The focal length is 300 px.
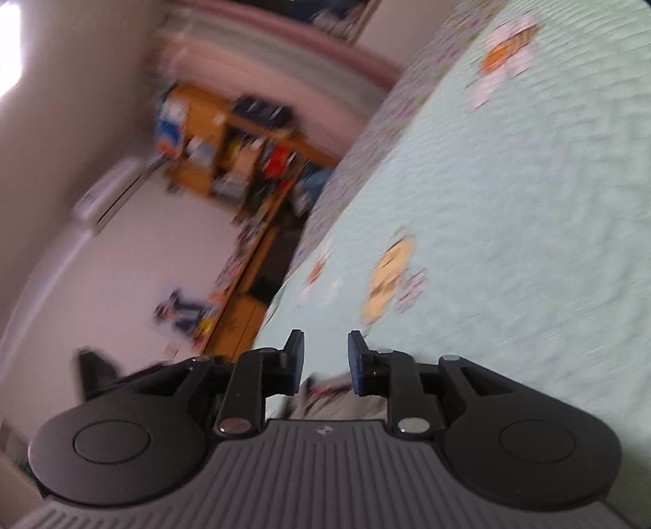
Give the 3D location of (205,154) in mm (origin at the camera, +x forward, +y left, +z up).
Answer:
(2260, 1016, 933)

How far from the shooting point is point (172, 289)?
2138 mm

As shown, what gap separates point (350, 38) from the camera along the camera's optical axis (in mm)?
1645

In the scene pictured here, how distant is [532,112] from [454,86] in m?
0.246

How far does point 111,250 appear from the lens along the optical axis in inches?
81.18

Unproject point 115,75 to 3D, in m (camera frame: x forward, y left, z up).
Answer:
(1.655, 1.739, 1.577)

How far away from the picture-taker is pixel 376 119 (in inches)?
41.15

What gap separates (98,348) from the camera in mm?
1685

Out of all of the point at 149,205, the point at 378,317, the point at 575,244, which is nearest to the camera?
the point at 575,244

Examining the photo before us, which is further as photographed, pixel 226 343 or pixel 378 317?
pixel 226 343

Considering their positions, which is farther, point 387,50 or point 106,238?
point 106,238

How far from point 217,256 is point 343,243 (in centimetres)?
212.1

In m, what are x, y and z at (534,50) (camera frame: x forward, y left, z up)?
(0.171, -0.186, 0.195)

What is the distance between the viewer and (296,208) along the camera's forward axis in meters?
2.389

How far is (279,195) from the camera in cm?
237.5

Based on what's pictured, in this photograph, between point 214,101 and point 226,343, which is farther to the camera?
point 214,101

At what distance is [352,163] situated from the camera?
1.035 m

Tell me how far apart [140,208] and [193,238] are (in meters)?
0.616

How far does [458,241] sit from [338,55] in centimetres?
204.2

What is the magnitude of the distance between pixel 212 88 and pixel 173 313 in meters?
1.807

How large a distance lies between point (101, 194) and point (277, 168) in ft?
5.193

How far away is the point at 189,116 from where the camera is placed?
6.567 feet

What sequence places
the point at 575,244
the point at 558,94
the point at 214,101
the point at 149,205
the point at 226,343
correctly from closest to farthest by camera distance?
the point at 575,244
the point at 558,94
the point at 226,343
the point at 214,101
the point at 149,205
